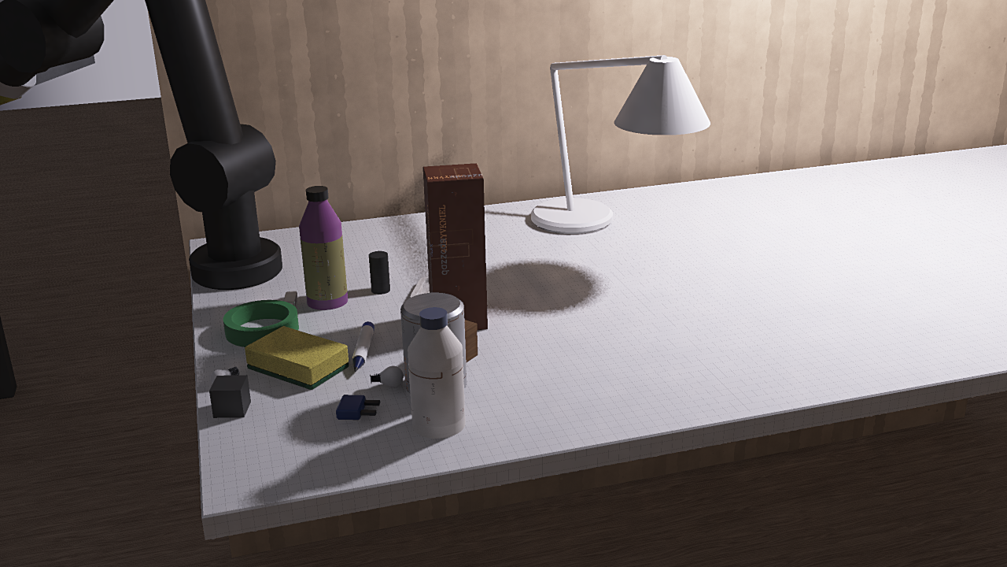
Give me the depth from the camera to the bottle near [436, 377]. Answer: ~1.13 m
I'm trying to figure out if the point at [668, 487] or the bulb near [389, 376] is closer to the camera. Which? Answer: The bulb near [389, 376]
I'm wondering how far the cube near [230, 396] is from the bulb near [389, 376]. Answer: ~0.19 m
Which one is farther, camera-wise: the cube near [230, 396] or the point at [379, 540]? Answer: The point at [379, 540]
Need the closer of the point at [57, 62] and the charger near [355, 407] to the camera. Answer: The charger near [355, 407]
